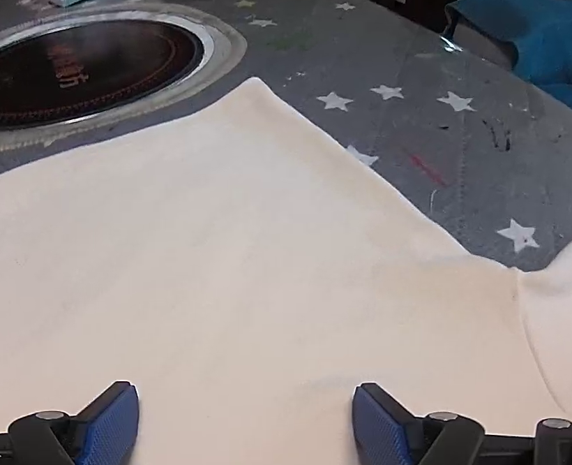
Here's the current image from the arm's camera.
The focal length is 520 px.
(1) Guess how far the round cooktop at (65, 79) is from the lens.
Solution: Maybe 38.6 centimetres.
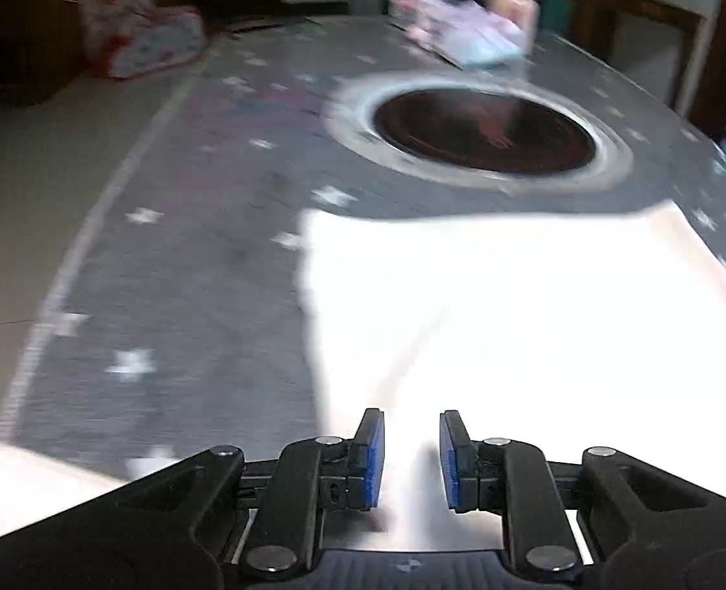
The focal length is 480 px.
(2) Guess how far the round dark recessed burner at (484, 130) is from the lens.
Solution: Maybe 45.8 centimetres.
